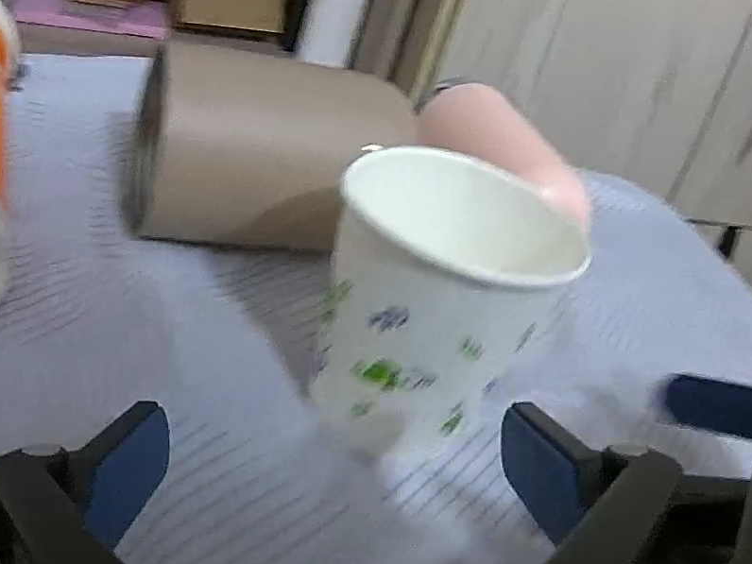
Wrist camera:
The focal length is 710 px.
Side to side, the width of the white leaf-print cup at (448, 269) is about 5.9 cm.
Seen from the camera, of the white leaf-print cup at (448, 269) and the pink cup at (473, 120) the further one is the pink cup.
Lengthwise, the white leaf-print cup at (448, 269) comes in at around 9.2 cm.
